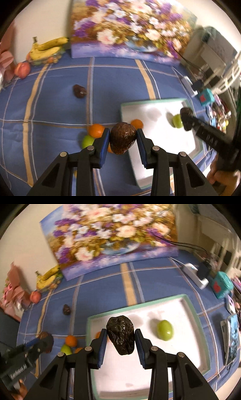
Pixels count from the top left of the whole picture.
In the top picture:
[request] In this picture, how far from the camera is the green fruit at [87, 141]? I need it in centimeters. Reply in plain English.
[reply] The camera sees the green fruit at [87, 141] at a depth of 17.8 centimeters.
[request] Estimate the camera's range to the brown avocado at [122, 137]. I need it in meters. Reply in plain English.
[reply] From the lens, the brown avocado at [122, 137] is about 0.097 meters away.
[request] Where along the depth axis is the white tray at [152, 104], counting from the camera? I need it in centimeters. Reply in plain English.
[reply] From the viewpoint of this photo, the white tray at [152, 104] is 27.8 centimeters away.
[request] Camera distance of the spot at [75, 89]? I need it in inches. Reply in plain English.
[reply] The spot at [75, 89] lies at roughly 9.4 inches from the camera.
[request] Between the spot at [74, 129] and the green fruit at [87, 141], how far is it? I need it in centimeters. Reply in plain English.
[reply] Straight-line distance, the green fruit at [87, 141] to the spot at [74, 129]: 5.6 centimeters.
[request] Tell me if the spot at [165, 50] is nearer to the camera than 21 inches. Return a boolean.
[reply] True
